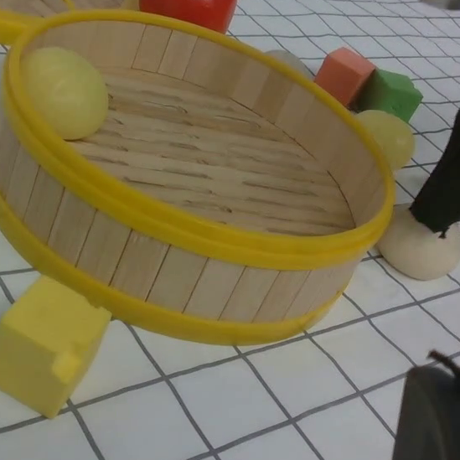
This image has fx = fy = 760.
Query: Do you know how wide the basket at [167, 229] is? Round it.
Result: 0.18 m
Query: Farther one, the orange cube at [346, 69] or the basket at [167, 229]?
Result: the orange cube
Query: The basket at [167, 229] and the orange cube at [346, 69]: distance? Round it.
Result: 0.36 m
